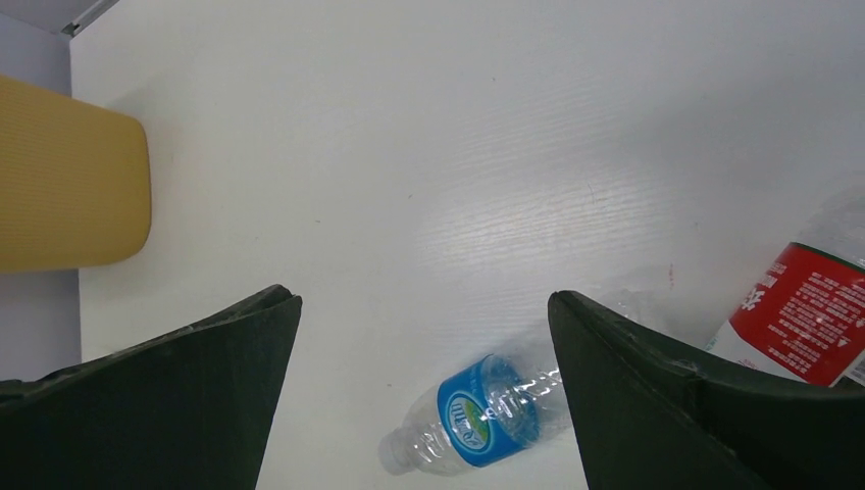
[INFO] gripper tip distance to the blue-labelled bottle: 15.8 centimetres
[INFO] TCP approach offset of the red label: 2.1 centimetres
[INFO] gripper lateral delta to the red label: right by 17.3 centimetres
